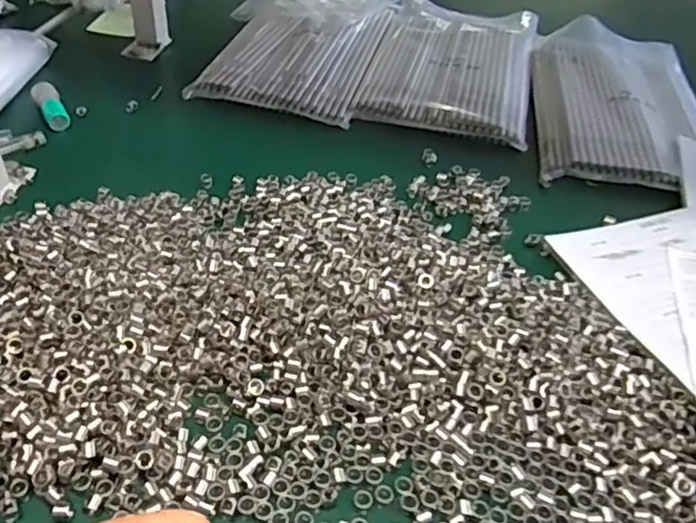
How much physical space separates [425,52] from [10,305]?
1.827ft

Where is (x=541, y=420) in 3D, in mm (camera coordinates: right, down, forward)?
(121, 99, 409)

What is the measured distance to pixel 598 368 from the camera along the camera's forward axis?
1.427 feet

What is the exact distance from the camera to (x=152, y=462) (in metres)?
0.36

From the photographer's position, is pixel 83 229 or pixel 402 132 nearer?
pixel 83 229

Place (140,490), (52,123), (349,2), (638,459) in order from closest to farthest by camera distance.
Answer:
(140,490) → (638,459) → (52,123) → (349,2)

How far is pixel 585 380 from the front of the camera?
425 millimetres

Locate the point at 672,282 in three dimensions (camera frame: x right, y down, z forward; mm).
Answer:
(248, 16, 500)

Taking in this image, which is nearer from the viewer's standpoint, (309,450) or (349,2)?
(309,450)

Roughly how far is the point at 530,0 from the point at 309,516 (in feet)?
2.97

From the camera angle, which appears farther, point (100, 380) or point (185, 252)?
point (185, 252)

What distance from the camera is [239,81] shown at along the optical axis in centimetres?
70.2

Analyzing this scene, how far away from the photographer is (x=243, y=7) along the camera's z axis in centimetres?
87.3

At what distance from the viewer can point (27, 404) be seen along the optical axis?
38.2 cm

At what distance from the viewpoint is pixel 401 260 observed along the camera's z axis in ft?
1.61

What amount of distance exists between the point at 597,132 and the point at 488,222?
19.1 centimetres

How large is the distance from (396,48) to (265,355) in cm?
49.9

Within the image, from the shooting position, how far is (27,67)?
68.7cm

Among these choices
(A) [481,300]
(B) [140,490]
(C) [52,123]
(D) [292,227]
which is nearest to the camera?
(B) [140,490]

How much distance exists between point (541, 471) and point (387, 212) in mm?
253

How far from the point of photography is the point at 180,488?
358 millimetres

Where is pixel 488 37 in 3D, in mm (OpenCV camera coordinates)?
(181, -288, 820)

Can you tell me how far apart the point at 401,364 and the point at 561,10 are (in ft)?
2.60
